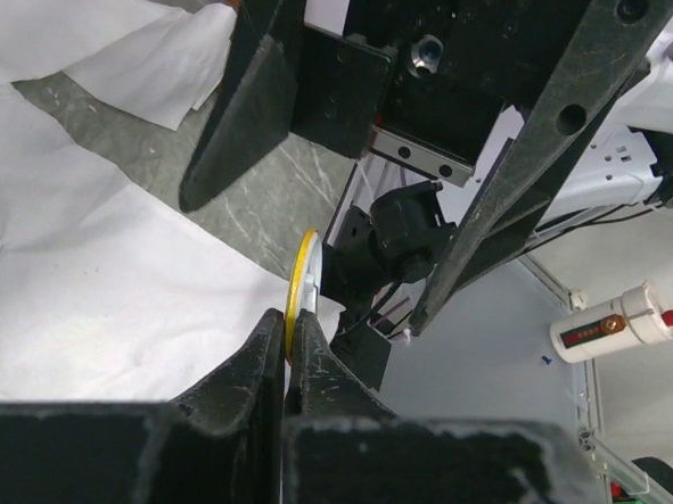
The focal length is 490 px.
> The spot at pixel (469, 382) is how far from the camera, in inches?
I'd say 25.4in.
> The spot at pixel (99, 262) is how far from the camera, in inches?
I'd say 15.7in.
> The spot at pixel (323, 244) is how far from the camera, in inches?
I'd say 23.3in.
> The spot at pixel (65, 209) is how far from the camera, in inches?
I'd say 15.4in.
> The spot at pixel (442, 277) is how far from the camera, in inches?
I'd say 5.9in.
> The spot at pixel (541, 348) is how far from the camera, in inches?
I'd say 31.5in.
